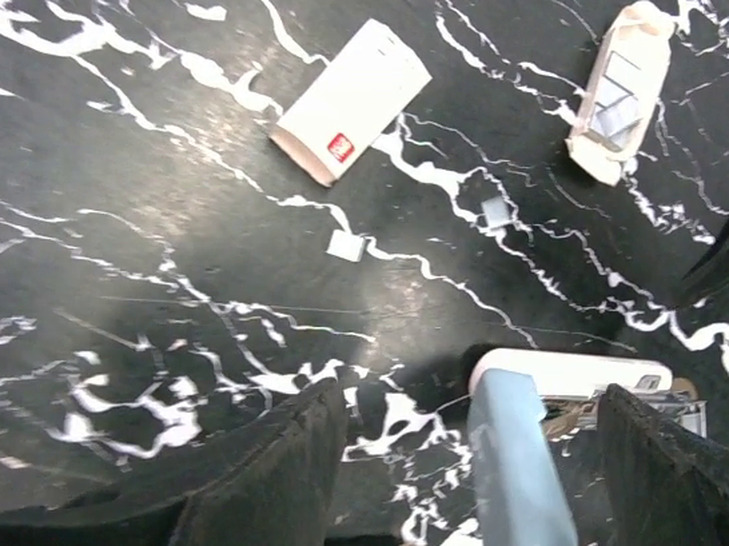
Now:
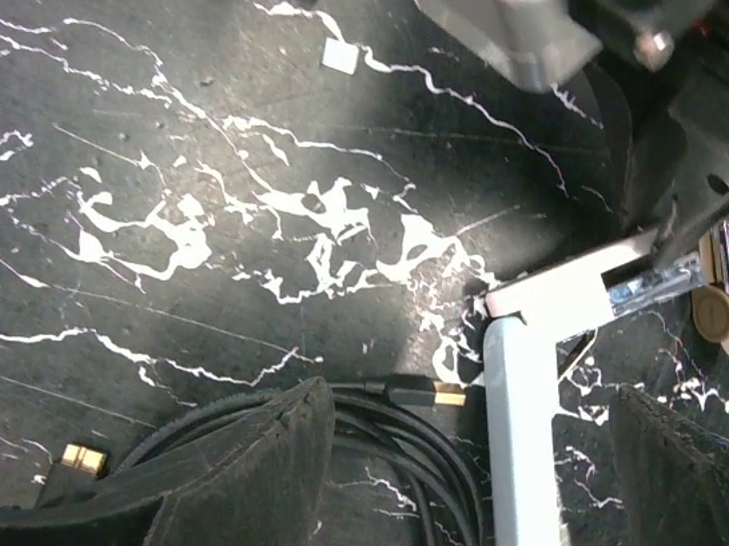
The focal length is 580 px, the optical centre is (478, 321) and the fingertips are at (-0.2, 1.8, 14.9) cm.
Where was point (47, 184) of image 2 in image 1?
[43, 367]
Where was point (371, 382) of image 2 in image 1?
out of view
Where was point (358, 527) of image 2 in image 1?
out of view
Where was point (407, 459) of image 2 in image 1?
out of view
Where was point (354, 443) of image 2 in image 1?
out of view
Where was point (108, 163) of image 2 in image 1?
[107, 346]
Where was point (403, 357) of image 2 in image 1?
[375, 525]
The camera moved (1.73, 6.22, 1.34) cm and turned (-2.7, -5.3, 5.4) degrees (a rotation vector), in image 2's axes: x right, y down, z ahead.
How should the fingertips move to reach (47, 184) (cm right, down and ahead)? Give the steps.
Match in image 1: (43, 367)
Lens distortion: small
Corrected for the turn = (43, 367) rotated by (2.7, 5.3, -5.4) degrees = (128, 373)
Shift in y = 373 - 184 = 189 px
Pixels from centre = 373 - 321 = 52 px
Depth = (focal length * move down - pixels from centre * move ahead) / shift = (580 * 6.22 - 52 * 1.34) / 189 = (3607.6 - 69.68) / 189 = 3537.92 / 189 = 18.7 cm
Right of the camera: about -14.1 cm
Down from the camera: about -4.5 cm
Offset = (right, down, depth) - fingertips = (-14.1, -4.5, 18.7) - (-0.2, 1.8, 14.9) = (-13.9, -6.3, 3.8) cm
Between the fingers? no
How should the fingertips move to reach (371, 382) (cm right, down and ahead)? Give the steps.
Match in image 1: out of view, so can't triangulate
Estimated depth: about 22.0 cm
Right of the camera = (x - centre x) * depth / focal length = (371 - 478) * 22.0 / 580 = -4.1 cm
Down from the camera = (y - centre y) * depth / focal length = (382 - 321) * 22.0 / 580 = 2.3 cm
Offset = (right, down, depth) - fingertips = (-4.1, 2.3, 22.0) - (-0.2, 1.8, 14.9) = (-3.9, 0.5, 7.1) cm
Between the fingers? no
